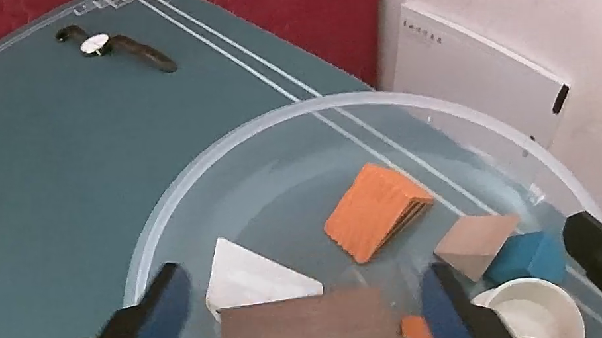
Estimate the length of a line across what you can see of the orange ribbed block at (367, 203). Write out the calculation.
Physical size ≈ 3.2 cm
Opposite edges: (350, 186), (397, 233)
Apparent size = √((397 - 350)² + (233 - 186)²) = 66 px
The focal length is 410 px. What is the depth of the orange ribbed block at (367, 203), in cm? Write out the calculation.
Distance = focal length × physical size / apparent size = 410 × 3.2 / 66 = 19.9 cm
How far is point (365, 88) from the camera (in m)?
0.284
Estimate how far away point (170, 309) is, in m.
0.094
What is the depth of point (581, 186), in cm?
18.3
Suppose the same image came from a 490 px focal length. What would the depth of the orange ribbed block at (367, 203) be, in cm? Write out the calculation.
Distance = focal length × physical size / apparent size = 490 × 3.2 / 66 = 23.8 cm
